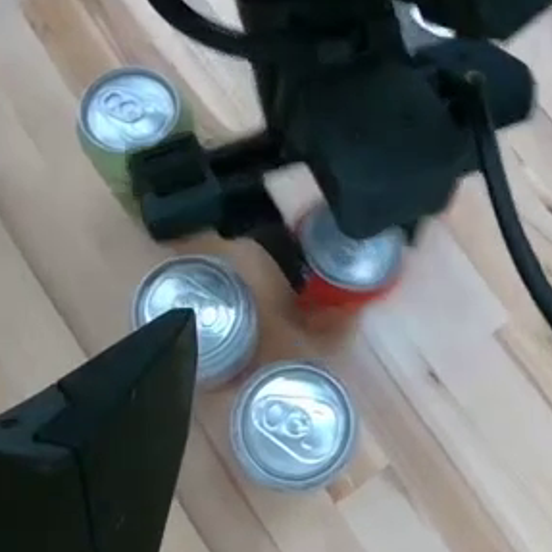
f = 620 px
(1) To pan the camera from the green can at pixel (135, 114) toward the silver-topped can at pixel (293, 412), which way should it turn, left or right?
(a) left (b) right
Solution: (b) right
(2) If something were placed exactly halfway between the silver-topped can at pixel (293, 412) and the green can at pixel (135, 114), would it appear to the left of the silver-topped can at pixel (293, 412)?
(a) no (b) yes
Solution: (b) yes
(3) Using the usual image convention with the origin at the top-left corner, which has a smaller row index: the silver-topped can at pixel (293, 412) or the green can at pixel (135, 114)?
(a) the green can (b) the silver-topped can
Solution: (a) the green can
